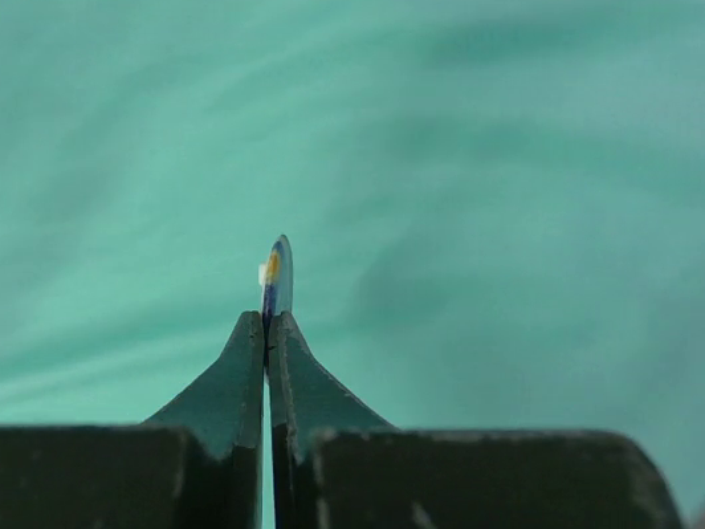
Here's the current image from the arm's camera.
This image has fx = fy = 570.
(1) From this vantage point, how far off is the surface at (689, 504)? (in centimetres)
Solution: 23.2
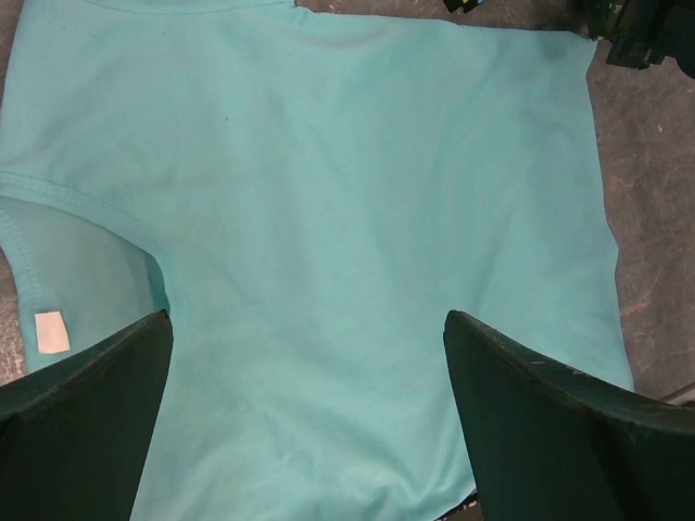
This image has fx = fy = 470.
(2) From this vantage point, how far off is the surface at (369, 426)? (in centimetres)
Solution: 37.9
